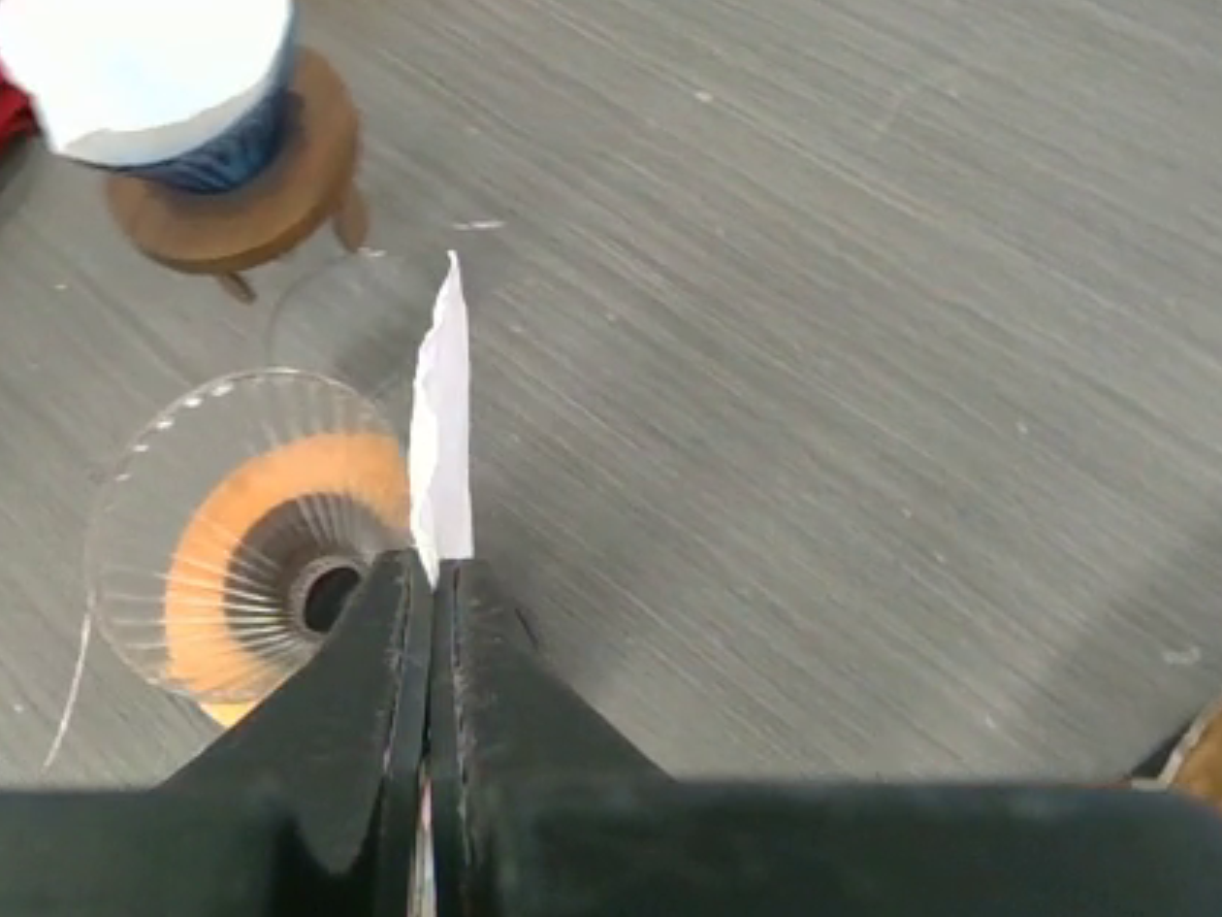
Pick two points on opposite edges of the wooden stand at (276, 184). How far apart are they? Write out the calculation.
Physical size ≈ 8.7 cm
Edge pixels: (160, 262), (359, 130)
Size in the image = √((359 − 160)² + (262 − 130)²) = 239 px
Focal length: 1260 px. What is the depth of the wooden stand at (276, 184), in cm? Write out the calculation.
Distance = focal length × physical size / size in the image = 1260 × 8.7 / 239 = 45.9 cm
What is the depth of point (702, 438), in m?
0.532
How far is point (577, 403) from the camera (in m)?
0.553
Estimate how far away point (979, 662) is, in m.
0.468
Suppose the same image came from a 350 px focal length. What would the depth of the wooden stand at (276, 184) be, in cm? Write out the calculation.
Distance = focal length × physical size / size in the image = 350 × 8.7 / 239 = 12.7 cm
